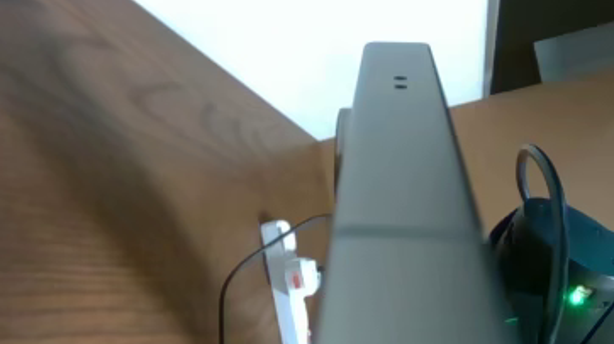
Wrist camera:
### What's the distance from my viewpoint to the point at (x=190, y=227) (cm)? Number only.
56.6

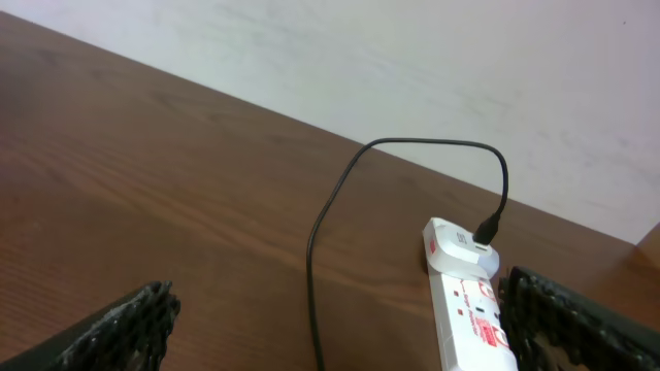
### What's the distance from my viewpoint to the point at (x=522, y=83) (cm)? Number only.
53.0

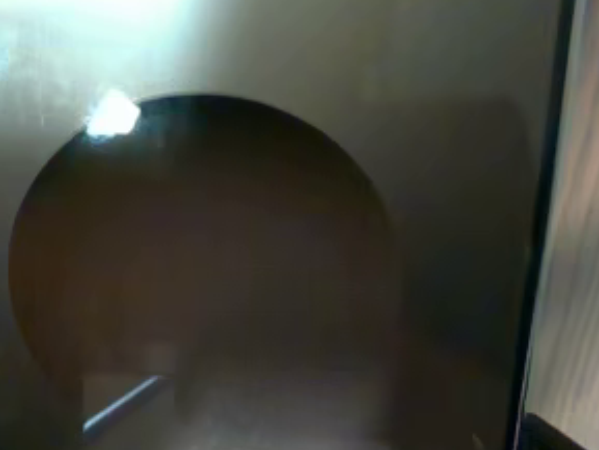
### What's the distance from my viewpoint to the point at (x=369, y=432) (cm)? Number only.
8.8

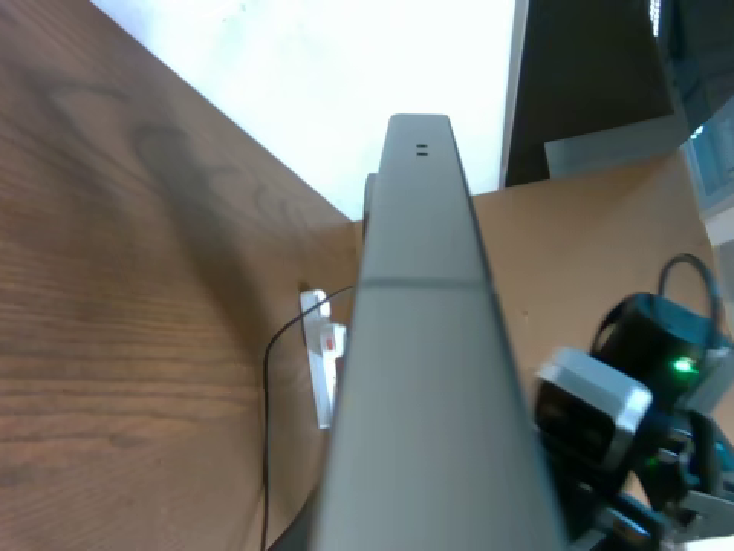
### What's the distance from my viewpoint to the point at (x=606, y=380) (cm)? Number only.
20.1

